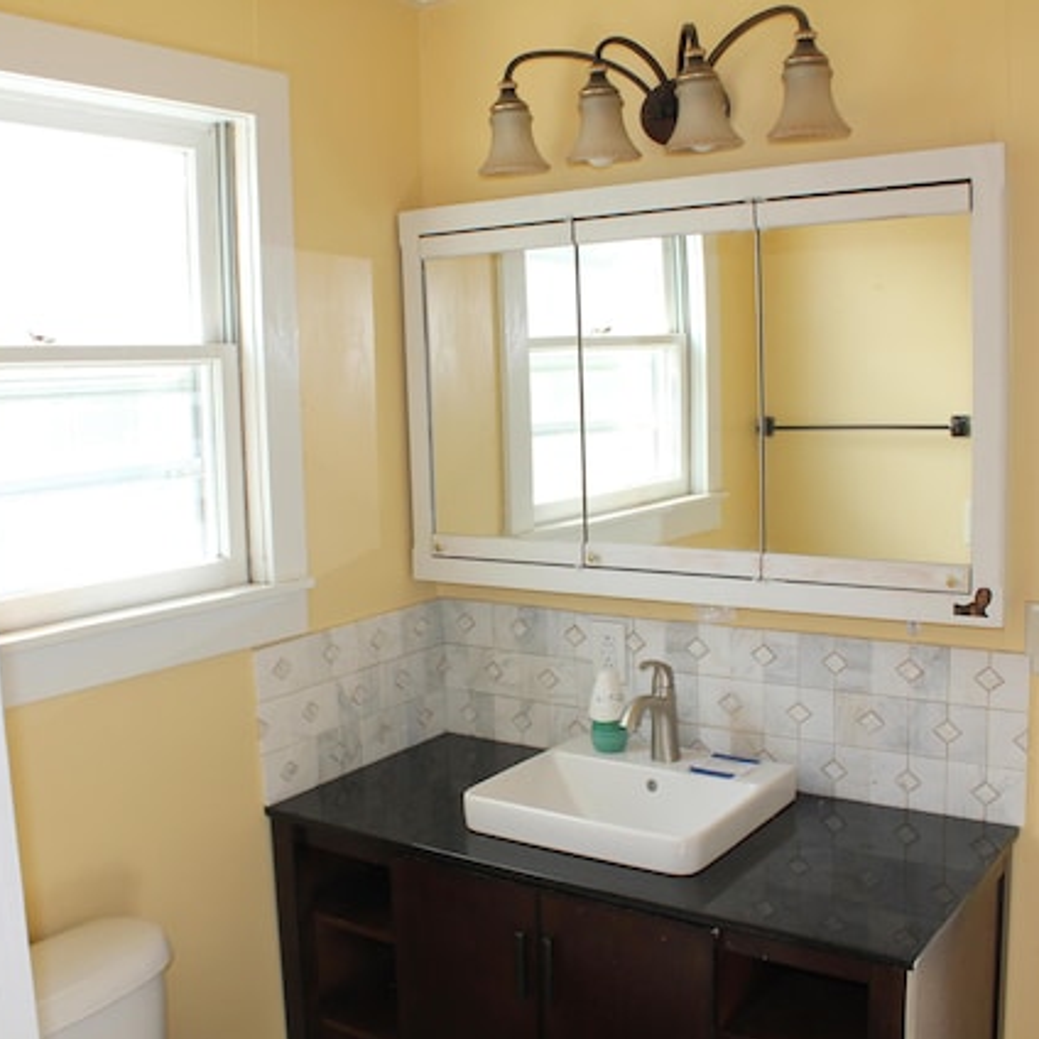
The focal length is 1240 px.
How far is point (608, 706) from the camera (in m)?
2.525
